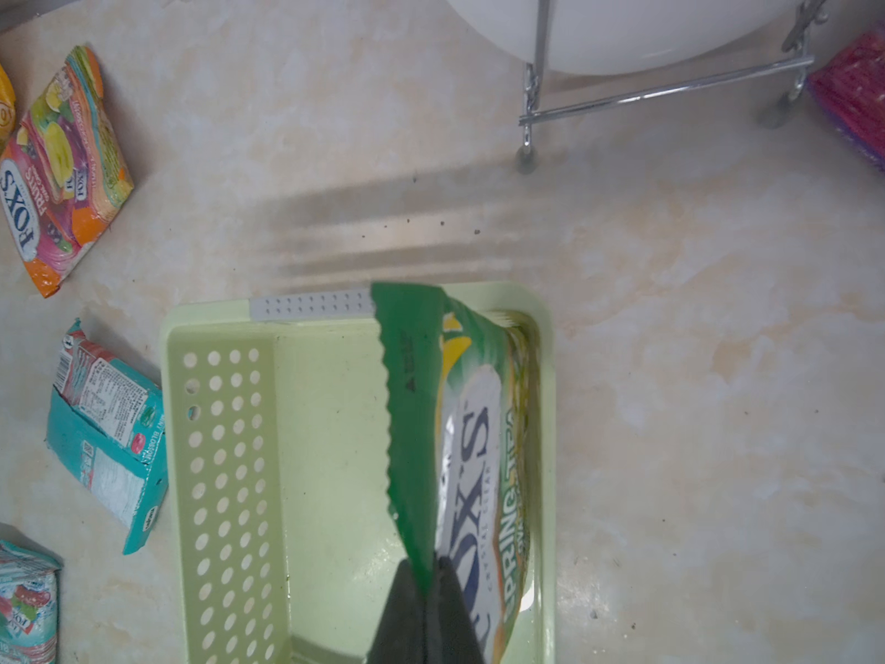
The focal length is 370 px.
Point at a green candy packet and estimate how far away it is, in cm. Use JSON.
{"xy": [441, 519], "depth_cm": 8.6}
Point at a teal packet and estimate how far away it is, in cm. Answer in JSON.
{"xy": [106, 406], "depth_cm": 32.6}
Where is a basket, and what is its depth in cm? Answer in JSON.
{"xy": [290, 549], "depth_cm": 30.2}
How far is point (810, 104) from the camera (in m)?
0.18
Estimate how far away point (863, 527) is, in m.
0.18
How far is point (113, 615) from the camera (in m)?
0.39
